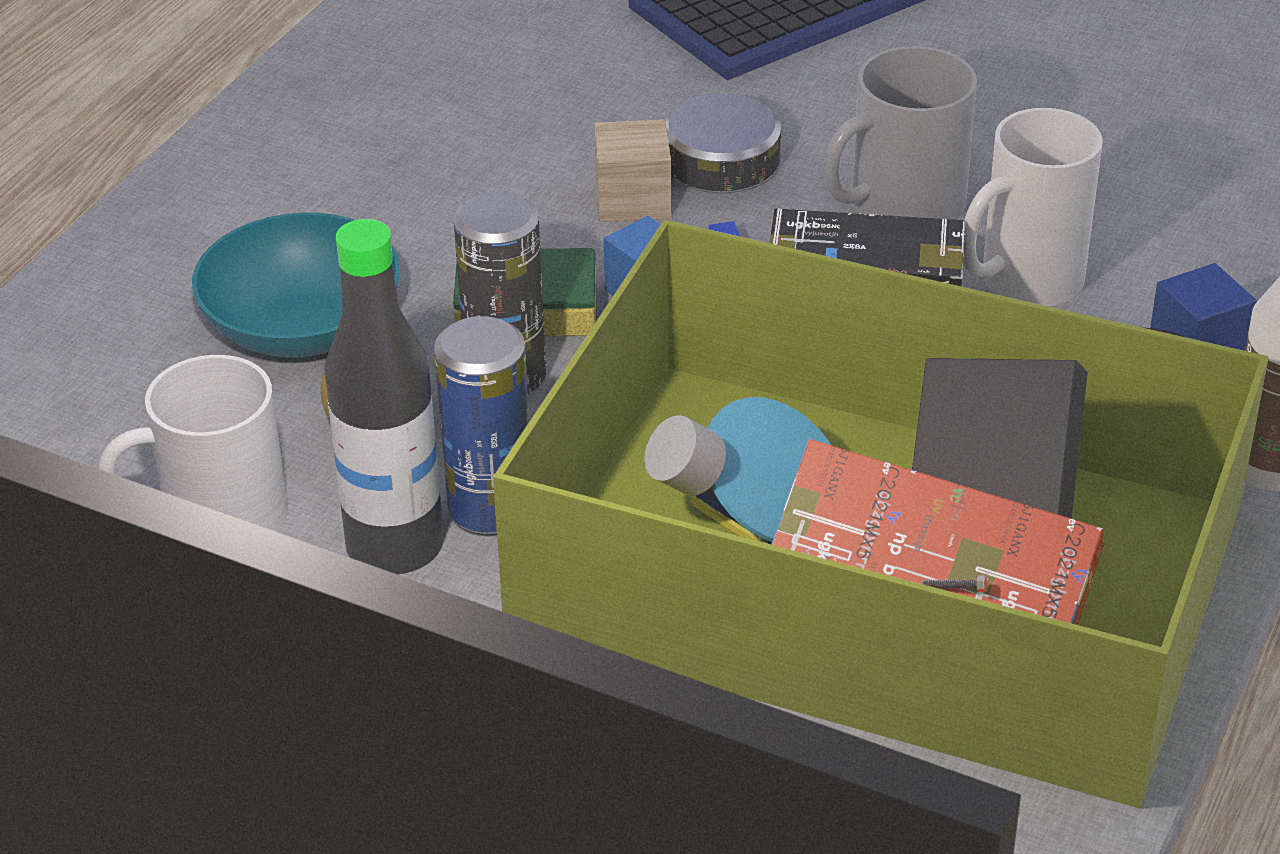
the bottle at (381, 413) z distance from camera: 1.45 m
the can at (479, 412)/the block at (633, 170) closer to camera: The can
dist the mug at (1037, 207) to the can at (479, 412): 0.42 m
